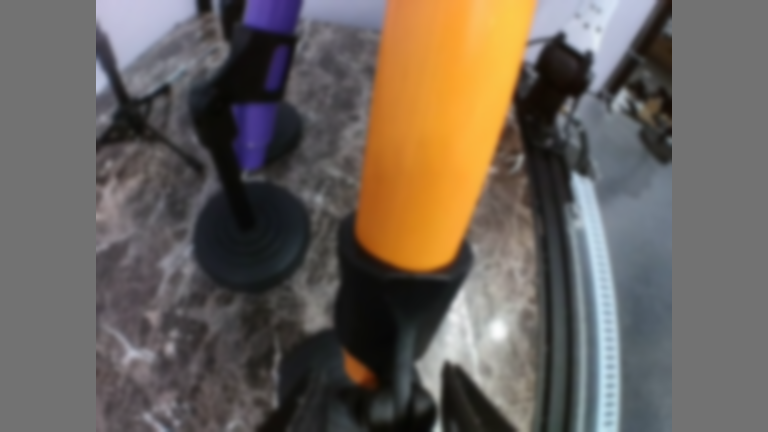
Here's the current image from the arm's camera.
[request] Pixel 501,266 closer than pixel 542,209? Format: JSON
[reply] {"result": true}
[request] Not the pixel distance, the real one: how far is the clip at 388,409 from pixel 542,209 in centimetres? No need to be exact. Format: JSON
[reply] {"result_cm": 35}
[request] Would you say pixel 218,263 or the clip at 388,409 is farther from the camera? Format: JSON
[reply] {"result": "pixel 218,263"}
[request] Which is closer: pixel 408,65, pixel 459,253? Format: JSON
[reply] {"result": "pixel 408,65"}
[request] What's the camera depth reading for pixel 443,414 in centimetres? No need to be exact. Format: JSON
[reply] {"result_cm": 7}
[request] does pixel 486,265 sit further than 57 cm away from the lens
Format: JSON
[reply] {"result": false}
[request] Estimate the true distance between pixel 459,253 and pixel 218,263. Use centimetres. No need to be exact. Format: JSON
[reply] {"result_cm": 22}
